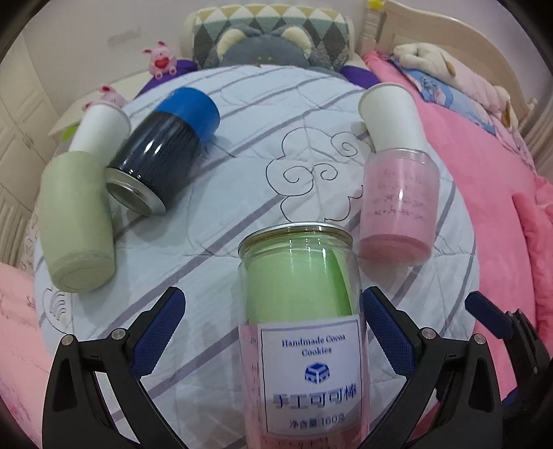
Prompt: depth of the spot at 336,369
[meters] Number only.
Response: 0.069

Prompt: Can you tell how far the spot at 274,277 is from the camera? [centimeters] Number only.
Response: 9.1

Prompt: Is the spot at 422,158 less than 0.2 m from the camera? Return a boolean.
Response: True

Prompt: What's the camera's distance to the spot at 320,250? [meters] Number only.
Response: 0.094

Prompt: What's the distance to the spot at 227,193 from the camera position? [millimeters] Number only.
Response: 175

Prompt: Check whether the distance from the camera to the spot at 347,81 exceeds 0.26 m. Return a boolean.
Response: True

